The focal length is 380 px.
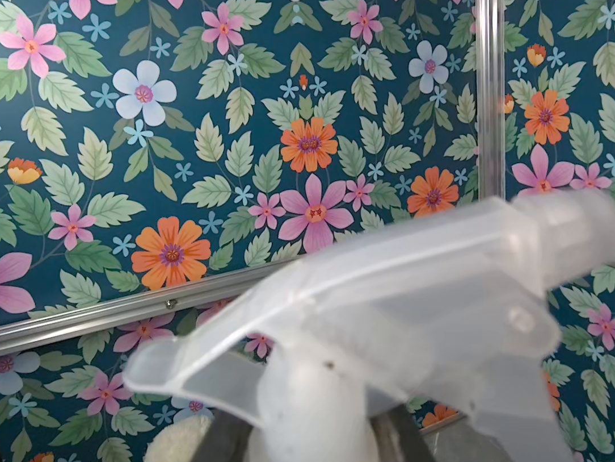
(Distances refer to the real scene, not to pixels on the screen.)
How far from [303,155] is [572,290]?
505 mm

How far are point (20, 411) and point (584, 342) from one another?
90.5 cm

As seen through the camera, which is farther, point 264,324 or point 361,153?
point 361,153

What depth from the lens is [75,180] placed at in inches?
21.10

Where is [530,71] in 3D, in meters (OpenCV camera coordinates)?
(0.383, -0.258, 0.640)

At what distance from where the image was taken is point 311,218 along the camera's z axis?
67.7 centimetres

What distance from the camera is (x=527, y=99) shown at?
2.162 ft

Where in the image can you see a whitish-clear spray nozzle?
[386, 301]

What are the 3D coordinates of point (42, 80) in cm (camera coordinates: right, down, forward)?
(-36.0, -19.1, 49.1)

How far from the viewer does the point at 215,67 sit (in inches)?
22.16

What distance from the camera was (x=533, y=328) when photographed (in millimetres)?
82

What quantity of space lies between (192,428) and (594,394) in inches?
32.13

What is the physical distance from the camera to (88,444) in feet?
2.108

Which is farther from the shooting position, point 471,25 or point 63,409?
point 471,25

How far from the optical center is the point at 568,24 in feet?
1.846

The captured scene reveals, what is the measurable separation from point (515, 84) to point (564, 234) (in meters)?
0.712

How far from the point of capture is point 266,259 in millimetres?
667

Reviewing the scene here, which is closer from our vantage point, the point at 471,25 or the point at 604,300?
the point at 604,300
